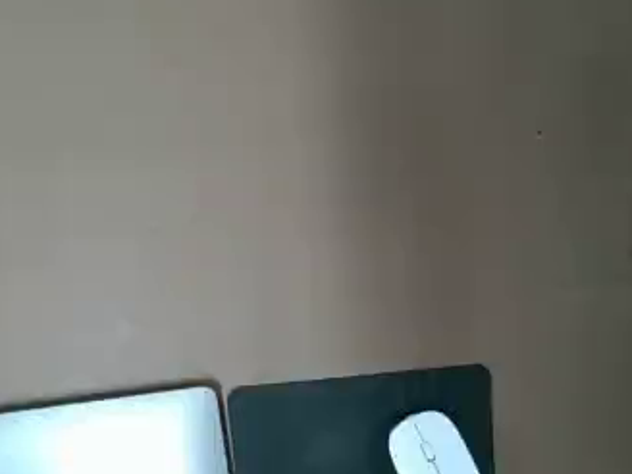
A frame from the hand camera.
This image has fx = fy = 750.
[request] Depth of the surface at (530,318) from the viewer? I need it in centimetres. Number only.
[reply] 58.8
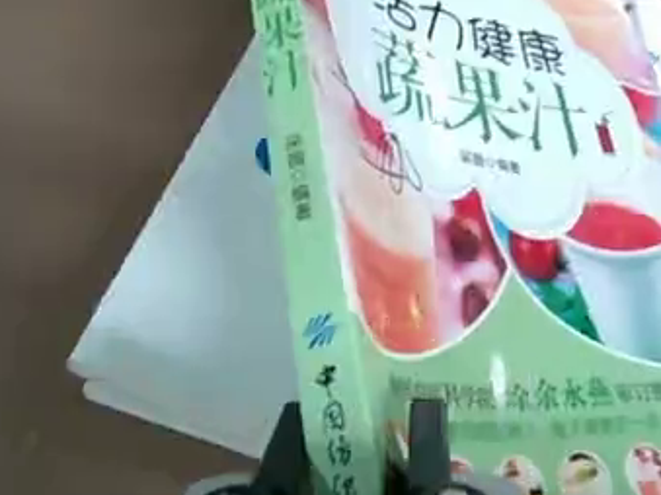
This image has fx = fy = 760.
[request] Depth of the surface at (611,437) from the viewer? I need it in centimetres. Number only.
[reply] 17.5
